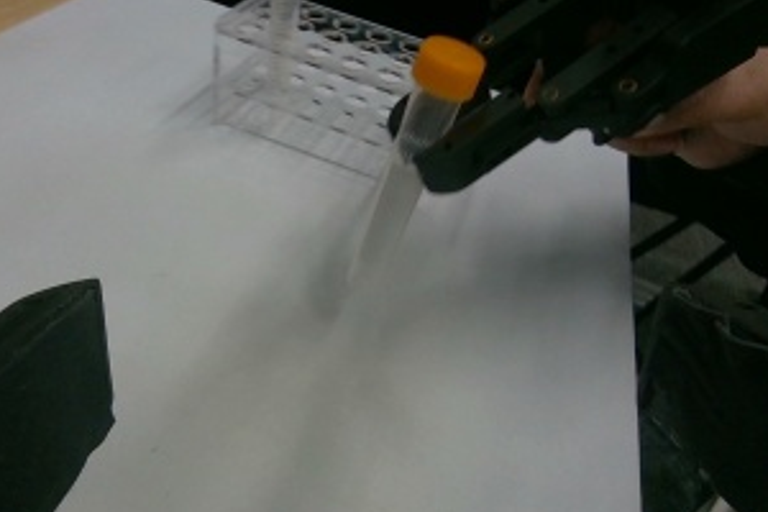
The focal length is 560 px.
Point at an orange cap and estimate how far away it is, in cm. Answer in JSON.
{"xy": [449, 65], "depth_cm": 17.0}
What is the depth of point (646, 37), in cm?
17.5
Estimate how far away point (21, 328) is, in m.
0.069
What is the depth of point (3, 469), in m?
0.063
